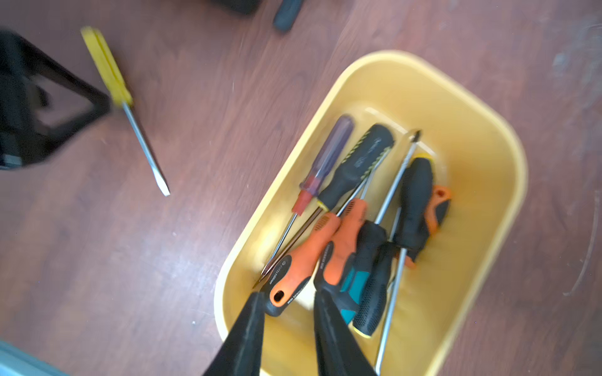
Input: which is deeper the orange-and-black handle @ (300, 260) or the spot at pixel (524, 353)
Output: Of the orange-and-black handle @ (300, 260) and the spot at pixel (524, 353), the more distant from the viewpoint is the spot at pixel (524, 353).
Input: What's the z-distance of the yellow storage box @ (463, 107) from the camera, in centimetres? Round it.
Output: The yellow storage box @ (463, 107) appears at a camera distance of 17 centimetres.
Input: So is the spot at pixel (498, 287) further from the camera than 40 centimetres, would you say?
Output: No
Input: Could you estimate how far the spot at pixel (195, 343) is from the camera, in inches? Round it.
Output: The estimated depth of the spot at pixel (195, 343) from the camera is 8 inches.
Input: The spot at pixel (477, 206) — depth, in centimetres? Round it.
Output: Relative to the camera, the spot at pixel (477, 206) sits at a depth of 19 centimetres.
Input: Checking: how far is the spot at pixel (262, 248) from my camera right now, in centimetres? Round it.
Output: The range from the camera to the spot at pixel (262, 248) is 21 centimetres.
